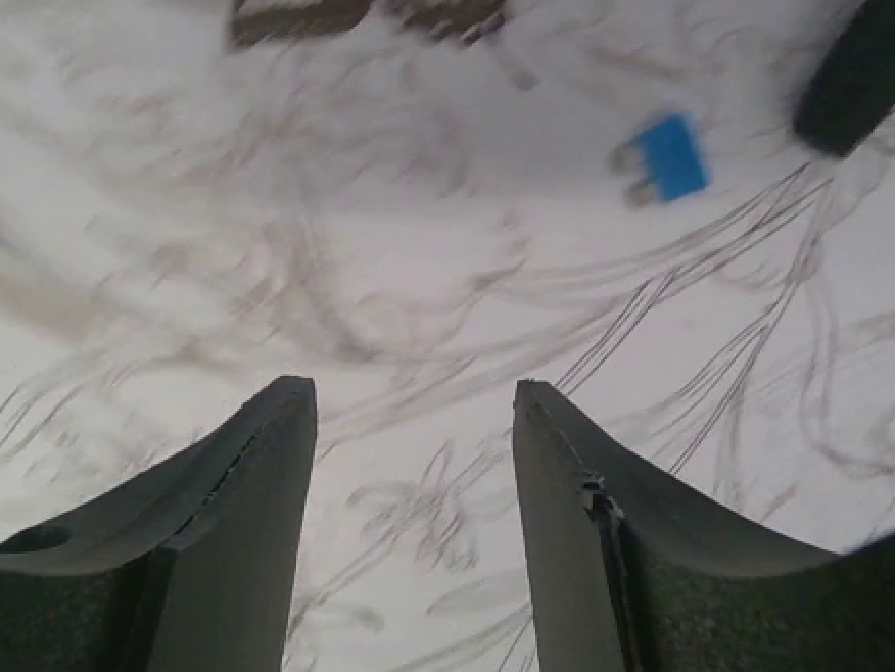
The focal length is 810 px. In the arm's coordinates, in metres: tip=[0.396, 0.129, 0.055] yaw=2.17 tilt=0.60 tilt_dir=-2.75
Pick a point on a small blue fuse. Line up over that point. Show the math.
Small blue fuse: pixel (661, 152)
Spot straight below the gripper: (375, 320)
Gap right in the picture ≈ 0.068 m
Gap up in the picture ≈ 0.039 m
Picture right, in the arm's axes = (cos(yaw), sin(yaw)) = (cos(2.17), sin(2.17)) = (-0.564, 0.826)
Picture up, in the arm's axes = (-sin(yaw), cos(yaw)) = (-0.826, -0.564)
Move = gap right · picture right + gap up · picture up = 0.068 · (-0.564, 0.826) + 0.039 · (-0.826, -0.564) = (-0.071, 0.034) m
New position = tip + move = (0.396, 0.129) + (-0.071, 0.034) = (0.325, 0.163) m
Length of the move = √((-0.071)² + 0.034²) = 0.079 m
Lined up before the move (within 0.02 m)? 0.079 ≥ 0.02, so no
